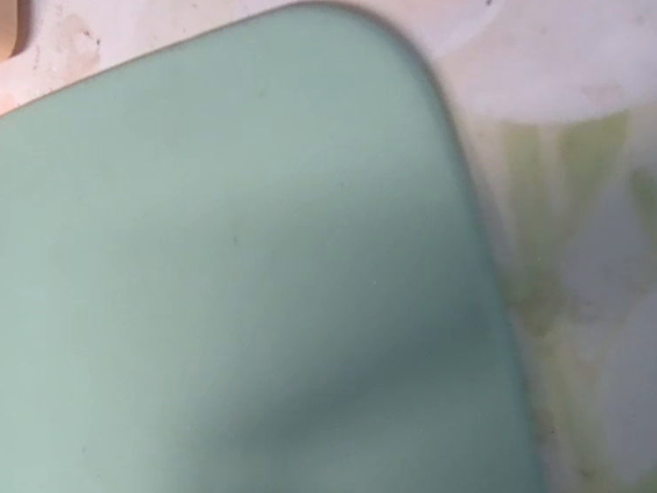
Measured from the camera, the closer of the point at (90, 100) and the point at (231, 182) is the point at (231, 182).
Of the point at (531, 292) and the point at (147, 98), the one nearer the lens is the point at (531, 292).
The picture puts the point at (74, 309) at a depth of 15.0 centimeters.
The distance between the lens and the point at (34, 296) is 15.8 centimeters.
